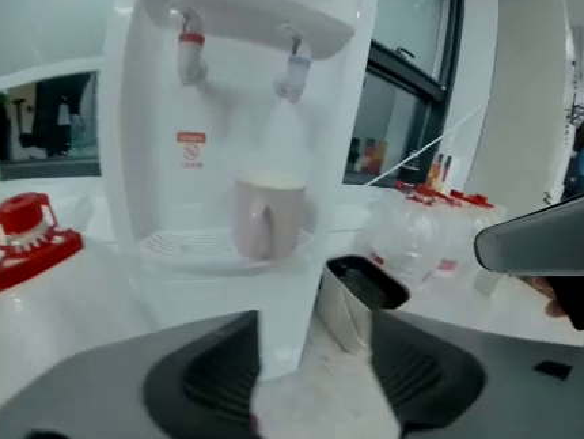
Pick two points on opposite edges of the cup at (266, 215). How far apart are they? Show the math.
Physical size ≈ 7.4 cm
Edge pixels: (232, 215), (303, 215)
Size in pixels = 303 − 232 = 71 px
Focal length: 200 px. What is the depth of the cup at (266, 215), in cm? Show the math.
Distance from the camera = focal length × physical size / size in pixels = 200 × 7.4 / 71 = 20.8 cm
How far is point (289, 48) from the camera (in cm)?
20.7
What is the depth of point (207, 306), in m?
0.280
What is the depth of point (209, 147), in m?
0.223
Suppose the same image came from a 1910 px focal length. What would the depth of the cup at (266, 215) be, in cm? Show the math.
Distance from the camera = focal length × physical size / size in pixels = 1910 × 7.4 / 71 = 199.1 cm
